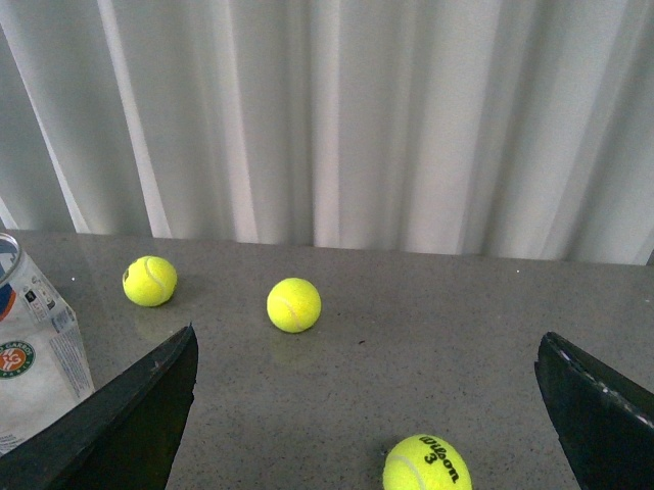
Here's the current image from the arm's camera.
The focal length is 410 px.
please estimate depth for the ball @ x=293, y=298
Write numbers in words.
Fifty centimetres.
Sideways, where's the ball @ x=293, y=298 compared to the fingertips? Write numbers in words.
Left: five centimetres.
